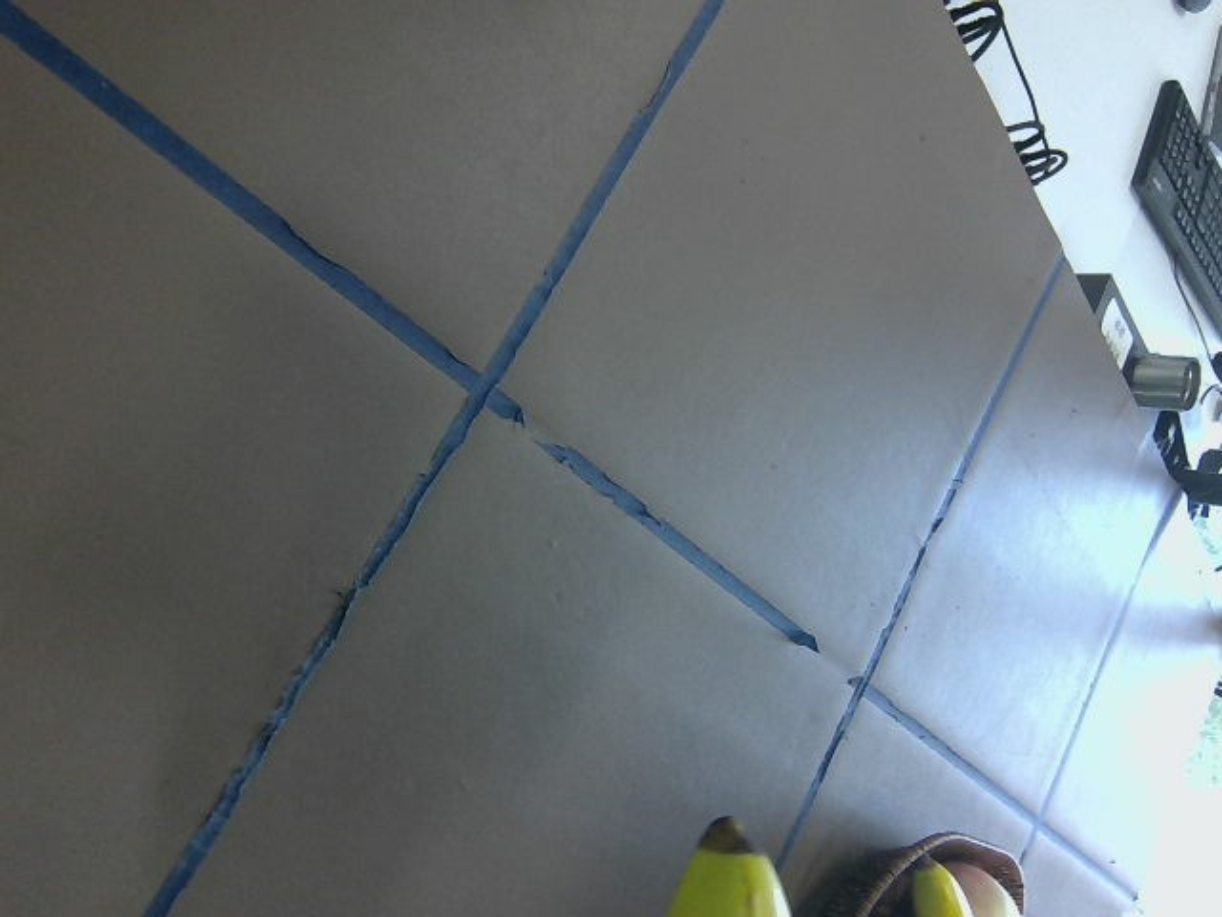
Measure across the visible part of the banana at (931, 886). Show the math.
True size ≈ 3.4 cm
Endpoints: (911, 886), (959, 886)
Size in the image = 959 − 911 = 48 px
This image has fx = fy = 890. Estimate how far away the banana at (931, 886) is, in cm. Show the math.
Distance from the camera = focal length × true size ÷ size in the image = 890 × 3.4 ÷ 48 = 63.0 cm
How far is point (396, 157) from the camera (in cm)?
36.6
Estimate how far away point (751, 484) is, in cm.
53.6
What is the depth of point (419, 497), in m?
0.40
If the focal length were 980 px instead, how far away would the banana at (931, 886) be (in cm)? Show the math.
Distance from the camera = focal length × true size ÷ size in the image = 980 × 3.4 ÷ 48 = 69.4 cm
